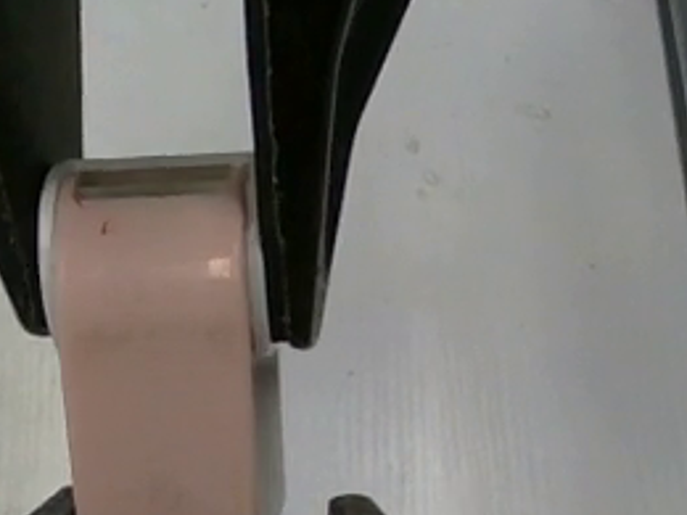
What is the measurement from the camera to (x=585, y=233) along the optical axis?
0.407 meters

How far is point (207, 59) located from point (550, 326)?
16.7cm

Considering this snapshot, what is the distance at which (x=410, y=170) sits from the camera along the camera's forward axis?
16.05 inches

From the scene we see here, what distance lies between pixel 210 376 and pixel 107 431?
0.046ft

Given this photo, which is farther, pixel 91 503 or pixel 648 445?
pixel 648 445

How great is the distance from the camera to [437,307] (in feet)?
1.261

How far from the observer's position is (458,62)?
1.419ft

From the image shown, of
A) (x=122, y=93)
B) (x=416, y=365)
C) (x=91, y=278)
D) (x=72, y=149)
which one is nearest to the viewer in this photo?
(x=91, y=278)

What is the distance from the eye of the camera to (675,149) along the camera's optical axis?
16.93 inches

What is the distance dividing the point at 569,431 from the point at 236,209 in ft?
0.907

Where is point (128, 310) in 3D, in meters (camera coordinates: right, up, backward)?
(-0.024, -0.006, -0.116)

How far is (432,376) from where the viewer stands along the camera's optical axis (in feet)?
1.222

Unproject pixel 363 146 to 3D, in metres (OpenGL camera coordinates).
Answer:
(0.007, 0.041, -0.409)

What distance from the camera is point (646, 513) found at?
0.362 meters

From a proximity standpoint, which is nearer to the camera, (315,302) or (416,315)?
(315,302)

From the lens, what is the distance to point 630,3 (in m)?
0.458

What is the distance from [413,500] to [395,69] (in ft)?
0.569

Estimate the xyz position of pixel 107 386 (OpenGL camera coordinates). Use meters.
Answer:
(-0.027, -0.015, -0.118)

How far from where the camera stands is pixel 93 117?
39.7cm

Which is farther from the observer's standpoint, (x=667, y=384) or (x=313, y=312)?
(x=667, y=384)

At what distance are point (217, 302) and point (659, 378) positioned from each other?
301mm

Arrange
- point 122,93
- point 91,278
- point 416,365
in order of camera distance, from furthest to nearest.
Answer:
point 122,93 > point 416,365 > point 91,278

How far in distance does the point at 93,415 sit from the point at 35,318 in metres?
0.021
